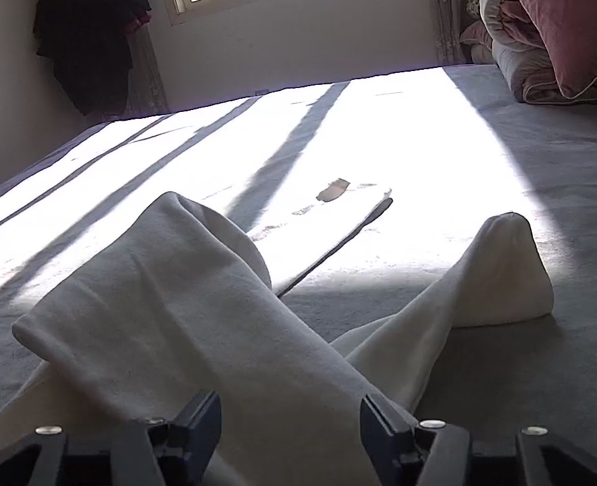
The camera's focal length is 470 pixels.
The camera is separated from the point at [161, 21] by 2.45 m.
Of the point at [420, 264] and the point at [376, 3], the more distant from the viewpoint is the point at [376, 3].
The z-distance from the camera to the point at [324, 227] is 0.47 m.
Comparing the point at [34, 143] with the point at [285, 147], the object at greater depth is the point at [34, 143].
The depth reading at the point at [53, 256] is 0.59 m.
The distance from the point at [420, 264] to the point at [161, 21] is 2.62 m.
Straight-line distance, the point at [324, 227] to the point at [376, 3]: 2.20 m.
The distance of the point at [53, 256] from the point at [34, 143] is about 1.85 m.
